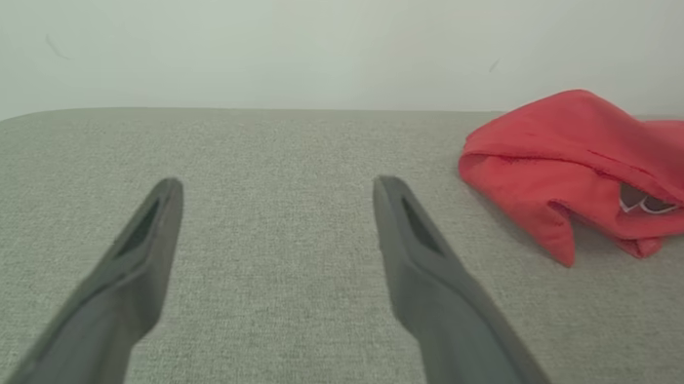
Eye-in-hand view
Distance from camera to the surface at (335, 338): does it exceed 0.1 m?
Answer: yes
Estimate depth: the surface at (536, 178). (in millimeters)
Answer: 307 mm
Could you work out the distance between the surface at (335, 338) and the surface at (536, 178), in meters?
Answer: 0.161 m
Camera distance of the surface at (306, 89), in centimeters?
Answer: 65.2 cm
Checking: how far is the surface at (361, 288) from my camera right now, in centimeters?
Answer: 26.4 cm
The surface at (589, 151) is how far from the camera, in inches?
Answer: 12.2 in
